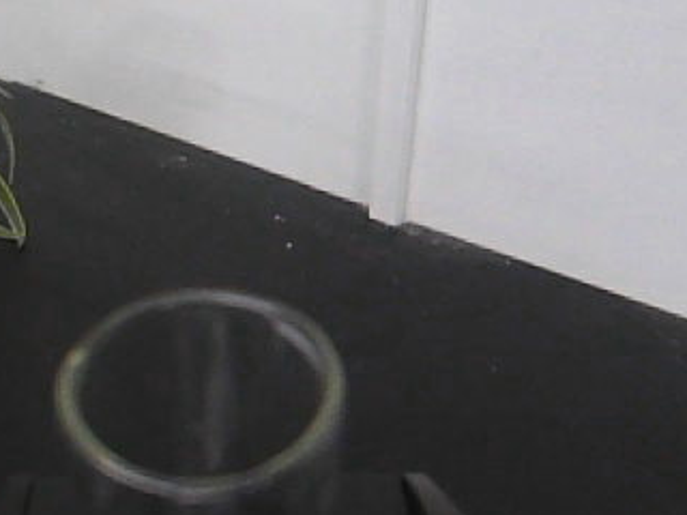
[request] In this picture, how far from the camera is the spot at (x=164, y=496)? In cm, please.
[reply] 8.3
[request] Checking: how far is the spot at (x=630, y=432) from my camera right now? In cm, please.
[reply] 66.2
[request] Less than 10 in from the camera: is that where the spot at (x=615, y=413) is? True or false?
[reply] False.
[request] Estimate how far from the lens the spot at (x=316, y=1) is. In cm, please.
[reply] 80.6
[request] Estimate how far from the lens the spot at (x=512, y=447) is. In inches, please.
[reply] 25.3
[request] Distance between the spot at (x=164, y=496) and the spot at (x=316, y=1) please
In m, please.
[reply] 0.754
